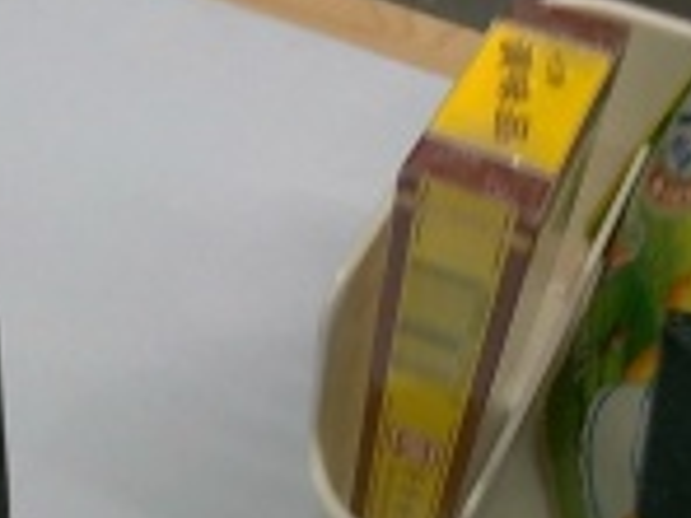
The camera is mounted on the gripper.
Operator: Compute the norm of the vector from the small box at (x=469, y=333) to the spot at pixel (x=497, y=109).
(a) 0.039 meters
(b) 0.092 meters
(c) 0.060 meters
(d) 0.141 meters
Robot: a
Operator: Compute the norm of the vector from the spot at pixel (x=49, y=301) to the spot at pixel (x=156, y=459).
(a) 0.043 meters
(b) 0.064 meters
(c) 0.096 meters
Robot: b
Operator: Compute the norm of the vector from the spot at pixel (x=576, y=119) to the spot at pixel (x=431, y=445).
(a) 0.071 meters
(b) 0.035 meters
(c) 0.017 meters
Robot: a
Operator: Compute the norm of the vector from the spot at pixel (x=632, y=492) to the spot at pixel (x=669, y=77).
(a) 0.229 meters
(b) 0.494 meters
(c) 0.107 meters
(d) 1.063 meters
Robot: c
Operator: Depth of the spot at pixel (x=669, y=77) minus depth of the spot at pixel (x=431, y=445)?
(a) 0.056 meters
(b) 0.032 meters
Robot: a
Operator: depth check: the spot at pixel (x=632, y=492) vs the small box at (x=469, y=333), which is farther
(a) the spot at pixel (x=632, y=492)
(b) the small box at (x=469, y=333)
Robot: a
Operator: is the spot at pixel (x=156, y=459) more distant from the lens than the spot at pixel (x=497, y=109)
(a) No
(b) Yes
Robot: b
